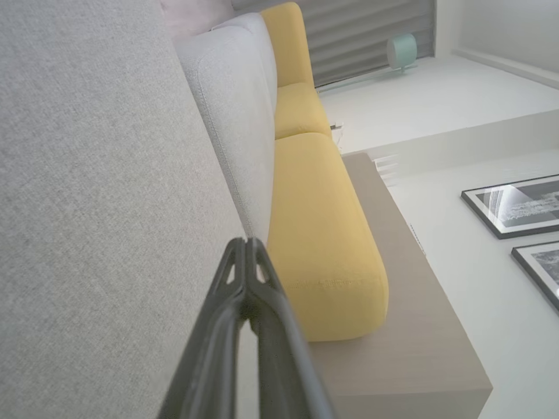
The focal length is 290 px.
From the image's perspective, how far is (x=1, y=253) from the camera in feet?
0.359

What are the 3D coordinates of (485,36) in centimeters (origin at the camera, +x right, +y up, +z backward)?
(198.6, 167.3, -297.1)

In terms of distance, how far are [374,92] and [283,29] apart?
1.045 meters

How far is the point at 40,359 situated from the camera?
0.388ft

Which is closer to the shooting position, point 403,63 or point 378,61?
point 403,63

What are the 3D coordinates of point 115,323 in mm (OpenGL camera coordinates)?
(-103, -73, -165)

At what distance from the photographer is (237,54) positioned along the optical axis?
0.888 meters

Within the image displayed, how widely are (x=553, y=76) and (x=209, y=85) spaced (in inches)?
108.68

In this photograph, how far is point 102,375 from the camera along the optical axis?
150 mm

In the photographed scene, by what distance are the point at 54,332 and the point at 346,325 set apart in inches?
34.22

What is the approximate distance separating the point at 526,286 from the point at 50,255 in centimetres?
164.0

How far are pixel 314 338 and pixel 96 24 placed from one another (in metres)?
0.958

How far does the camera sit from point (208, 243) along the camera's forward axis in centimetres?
31.7

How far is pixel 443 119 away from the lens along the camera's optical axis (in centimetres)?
211.4

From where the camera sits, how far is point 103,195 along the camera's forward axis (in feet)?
0.567

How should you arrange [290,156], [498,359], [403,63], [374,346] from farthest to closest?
[403,63]
[290,156]
[498,359]
[374,346]

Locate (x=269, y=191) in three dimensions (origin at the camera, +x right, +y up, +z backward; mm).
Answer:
(-35, 61, -990)

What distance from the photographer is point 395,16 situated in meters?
3.267

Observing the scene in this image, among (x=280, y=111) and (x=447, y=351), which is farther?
(x=280, y=111)

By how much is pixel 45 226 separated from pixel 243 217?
0.584m

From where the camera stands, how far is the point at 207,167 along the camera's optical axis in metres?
0.367

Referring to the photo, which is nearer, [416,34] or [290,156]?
[290,156]

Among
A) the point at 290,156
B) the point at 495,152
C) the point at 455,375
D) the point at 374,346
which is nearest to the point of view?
the point at 455,375
